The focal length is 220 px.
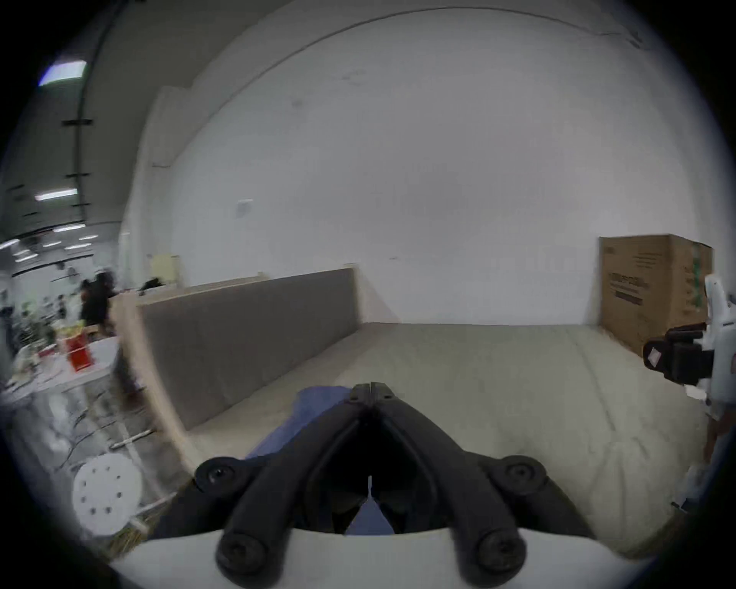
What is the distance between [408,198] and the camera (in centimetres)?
116.6

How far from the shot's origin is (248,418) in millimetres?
482

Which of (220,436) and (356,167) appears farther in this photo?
(356,167)

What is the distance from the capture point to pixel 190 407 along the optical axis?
1.334 feet

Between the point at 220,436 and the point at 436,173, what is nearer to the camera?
the point at 220,436

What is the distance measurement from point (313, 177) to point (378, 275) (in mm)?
842

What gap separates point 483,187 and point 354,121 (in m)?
0.951

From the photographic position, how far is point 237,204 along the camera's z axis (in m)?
1.741

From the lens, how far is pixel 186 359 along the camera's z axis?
425 millimetres

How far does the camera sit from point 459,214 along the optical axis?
107.5cm

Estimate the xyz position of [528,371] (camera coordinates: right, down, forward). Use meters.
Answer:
(0.538, 0.256, 0.580)

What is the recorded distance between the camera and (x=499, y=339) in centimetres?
87.5

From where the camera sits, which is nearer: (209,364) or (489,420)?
(489,420)

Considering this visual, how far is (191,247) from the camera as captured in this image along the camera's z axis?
2.283 meters

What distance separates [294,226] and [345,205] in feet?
1.472

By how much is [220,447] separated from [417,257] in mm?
1217

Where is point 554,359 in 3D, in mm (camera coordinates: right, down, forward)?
(694, 241, 598)

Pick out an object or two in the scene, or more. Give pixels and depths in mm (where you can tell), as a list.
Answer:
- white perforated stool (105,495)
- blue cloth (319,402): 554 mm
